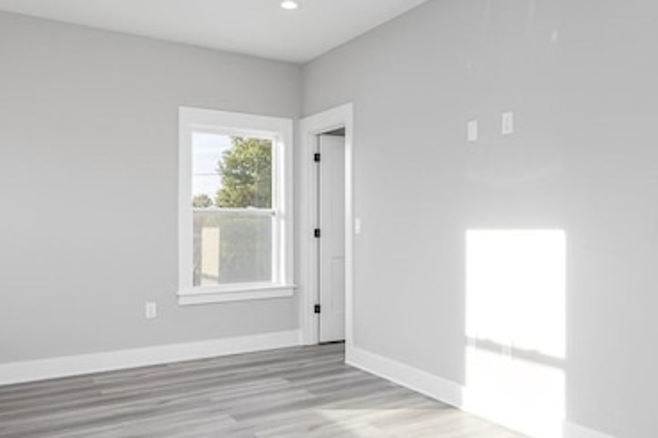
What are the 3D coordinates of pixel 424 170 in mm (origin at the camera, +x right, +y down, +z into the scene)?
(674, -336, 4130)

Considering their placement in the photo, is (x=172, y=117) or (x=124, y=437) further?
(x=172, y=117)

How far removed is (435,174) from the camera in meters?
4.03

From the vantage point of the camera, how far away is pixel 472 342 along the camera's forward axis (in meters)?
3.70

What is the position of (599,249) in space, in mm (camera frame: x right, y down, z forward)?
(1338, 150, 2848)

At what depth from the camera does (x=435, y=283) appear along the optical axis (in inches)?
159

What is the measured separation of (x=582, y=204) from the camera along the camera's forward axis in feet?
9.66

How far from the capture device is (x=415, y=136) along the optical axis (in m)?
4.22

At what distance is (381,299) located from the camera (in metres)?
4.62

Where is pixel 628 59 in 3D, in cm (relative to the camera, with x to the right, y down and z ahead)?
(142, -76, 273)

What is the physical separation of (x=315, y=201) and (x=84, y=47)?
2306 mm

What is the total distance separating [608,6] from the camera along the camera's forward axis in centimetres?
283

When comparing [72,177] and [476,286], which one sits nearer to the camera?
[476,286]

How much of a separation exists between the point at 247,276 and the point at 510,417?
115 inches

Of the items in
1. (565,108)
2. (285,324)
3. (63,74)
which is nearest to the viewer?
(565,108)

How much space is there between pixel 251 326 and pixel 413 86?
266 centimetres

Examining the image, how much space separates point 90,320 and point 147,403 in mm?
1158

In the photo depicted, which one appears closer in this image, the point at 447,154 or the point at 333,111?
the point at 447,154

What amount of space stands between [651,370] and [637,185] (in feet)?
2.81

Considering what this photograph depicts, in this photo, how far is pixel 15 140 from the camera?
4621 mm

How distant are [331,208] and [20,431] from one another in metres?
3.17

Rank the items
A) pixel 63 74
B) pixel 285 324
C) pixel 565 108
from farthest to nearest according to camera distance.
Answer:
1. pixel 285 324
2. pixel 63 74
3. pixel 565 108

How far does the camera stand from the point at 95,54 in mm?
4897
